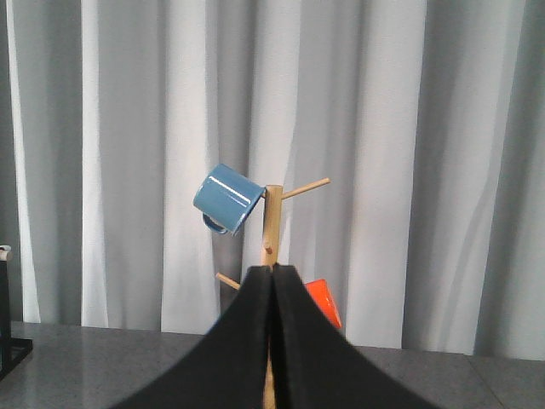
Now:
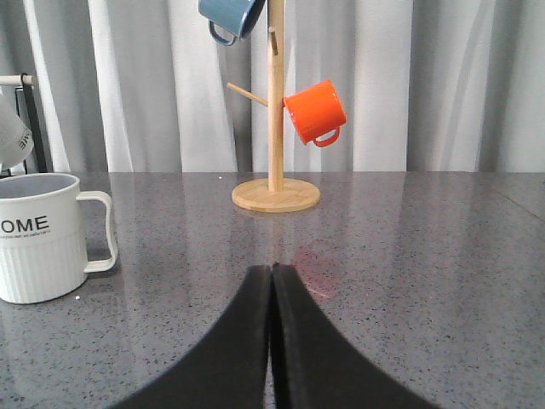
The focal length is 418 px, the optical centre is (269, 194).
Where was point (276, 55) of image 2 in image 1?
[269, 254]
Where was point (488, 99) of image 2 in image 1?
[487, 279]
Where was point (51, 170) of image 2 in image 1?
[20, 322]
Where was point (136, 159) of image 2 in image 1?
[113, 314]
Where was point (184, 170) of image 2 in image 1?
[162, 329]
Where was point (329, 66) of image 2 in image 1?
[324, 236]
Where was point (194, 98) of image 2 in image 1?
[182, 257]
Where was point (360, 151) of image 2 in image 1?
[354, 323]
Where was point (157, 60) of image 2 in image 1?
[146, 216]
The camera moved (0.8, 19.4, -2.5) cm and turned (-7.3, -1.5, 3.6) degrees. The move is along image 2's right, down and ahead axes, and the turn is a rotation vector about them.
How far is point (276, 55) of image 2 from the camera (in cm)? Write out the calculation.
In image 1: (269, 254)
Lens distortion: small
With the camera's turn undone = (269, 254) rotated by (7.3, 1.5, -3.6) degrees = (282, 200)
Disparity in y = 200 - 55 = 145 px
Pixels from centre = 200 - 194 = 6 px
Depth = (focal length * move down - pixels from centre * move ahead) / disparity = (418 * 19.4 - 6 * (-2.5)) / 145 = (8109.2 - (-15)) / 145 = 8124.2 / 145 = 56.0 cm
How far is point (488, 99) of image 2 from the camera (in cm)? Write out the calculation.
In image 1: (487, 279)
Lens distortion: small
With the camera's turn undone = (487, 279) rotated by (7.3, 1.5, -3.6) degrees = (501, 211)
Disparity in y = 211 - 99 = 112 px
Pixels from centre = 211 - 194 = 17 px
Depth = (focal length * move down - pixels from centre * move ahead) / disparity = (418 * 19.4 - 17 * (-2.5)) / 112 = (8109.2 - (-42.5)) / 112 = 8151.7 / 112 = 72.8 cm
